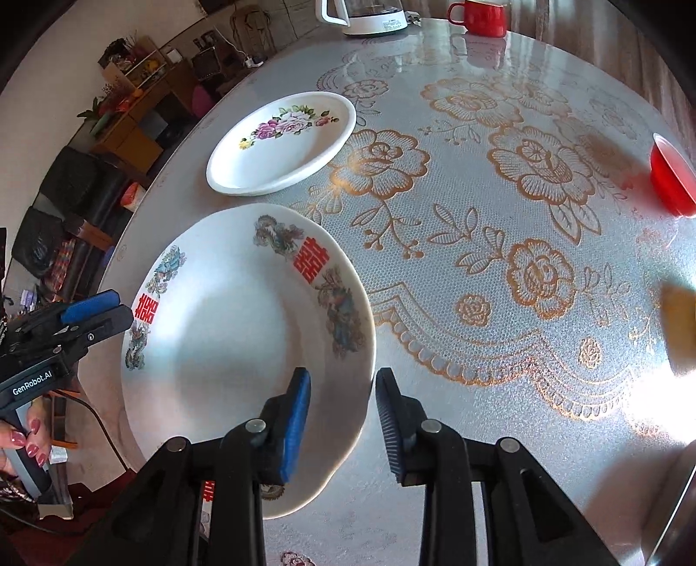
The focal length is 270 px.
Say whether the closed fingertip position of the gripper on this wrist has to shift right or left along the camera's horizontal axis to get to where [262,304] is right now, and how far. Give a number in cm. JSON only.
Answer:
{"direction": "left", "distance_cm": 5.3}

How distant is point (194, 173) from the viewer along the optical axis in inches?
10.73

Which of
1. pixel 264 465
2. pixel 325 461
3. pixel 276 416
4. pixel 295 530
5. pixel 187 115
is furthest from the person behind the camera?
pixel 187 115

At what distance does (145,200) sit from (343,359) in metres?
0.392

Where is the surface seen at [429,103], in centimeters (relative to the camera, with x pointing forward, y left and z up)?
(21.3, -9.2, 21.3)

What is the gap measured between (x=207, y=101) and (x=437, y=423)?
2842 mm

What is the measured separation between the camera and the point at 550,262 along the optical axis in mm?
142

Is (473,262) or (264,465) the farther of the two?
(473,262)

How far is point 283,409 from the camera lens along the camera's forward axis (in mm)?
90

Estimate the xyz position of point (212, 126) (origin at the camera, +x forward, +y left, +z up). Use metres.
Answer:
(0.311, 0.201, 0.276)

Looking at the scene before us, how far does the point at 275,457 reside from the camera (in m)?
0.068

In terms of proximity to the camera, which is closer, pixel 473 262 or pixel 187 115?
pixel 473 262

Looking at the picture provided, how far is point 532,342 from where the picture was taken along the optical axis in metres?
0.133

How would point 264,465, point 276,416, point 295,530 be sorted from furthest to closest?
point 295,530 → point 276,416 → point 264,465

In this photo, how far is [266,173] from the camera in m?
0.225

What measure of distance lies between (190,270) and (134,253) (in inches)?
7.06

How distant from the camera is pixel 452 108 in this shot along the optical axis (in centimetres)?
20.4

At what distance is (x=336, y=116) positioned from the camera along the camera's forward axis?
0.716ft

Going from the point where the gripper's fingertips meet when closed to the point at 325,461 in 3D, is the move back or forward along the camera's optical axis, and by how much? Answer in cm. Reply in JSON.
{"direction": "back", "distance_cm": 2.3}

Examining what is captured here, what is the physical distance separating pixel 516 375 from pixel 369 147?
0.212 m

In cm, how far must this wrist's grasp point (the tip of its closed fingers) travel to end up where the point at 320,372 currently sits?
1.5

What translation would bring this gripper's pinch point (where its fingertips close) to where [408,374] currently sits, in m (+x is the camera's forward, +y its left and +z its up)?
(0.018, -0.037, -0.004)

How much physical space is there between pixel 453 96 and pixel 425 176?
14.7 centimetres

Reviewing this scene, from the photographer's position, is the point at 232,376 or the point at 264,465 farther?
the point at 232,376

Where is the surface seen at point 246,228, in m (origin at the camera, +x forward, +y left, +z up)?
(0.165, 0.064, 0.050)

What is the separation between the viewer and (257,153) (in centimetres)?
23.8

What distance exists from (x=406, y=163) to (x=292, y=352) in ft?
0.557
